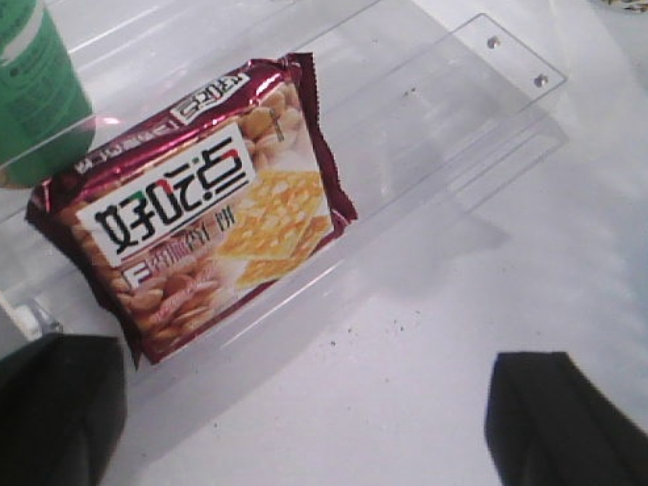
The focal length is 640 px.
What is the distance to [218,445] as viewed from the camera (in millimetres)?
342

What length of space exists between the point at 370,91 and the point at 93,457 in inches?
15.29

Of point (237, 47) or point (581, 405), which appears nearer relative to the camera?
point (581, 405)

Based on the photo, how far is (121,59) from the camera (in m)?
0.466

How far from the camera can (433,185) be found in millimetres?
415

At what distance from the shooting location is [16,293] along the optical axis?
0.383 meters

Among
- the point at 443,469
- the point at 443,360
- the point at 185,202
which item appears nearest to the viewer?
the point at 185,202

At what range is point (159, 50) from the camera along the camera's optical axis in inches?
18.47

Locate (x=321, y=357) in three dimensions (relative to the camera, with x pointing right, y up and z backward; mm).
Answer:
(-1, -65, -363)

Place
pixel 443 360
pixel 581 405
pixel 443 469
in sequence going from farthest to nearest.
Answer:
pixel 443 360, pixel 443 469, pixel 581 405

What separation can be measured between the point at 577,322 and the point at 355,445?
145 millimetres

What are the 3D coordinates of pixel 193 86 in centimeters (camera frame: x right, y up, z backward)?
(-9.1, 11.0, -45.1)

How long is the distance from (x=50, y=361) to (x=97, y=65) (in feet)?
1.345

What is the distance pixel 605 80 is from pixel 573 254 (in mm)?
141

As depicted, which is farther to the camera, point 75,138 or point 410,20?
point 410,20

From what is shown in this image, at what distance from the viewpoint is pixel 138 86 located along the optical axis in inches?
17.88

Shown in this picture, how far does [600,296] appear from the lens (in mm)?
378

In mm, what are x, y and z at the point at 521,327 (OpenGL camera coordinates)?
(112, -48, -370)

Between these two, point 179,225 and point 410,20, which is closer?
point 179,225

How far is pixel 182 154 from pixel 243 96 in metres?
0.040

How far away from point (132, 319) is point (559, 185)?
0.272m

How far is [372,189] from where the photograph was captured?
0.413 metres

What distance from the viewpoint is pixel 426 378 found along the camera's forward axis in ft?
1.171
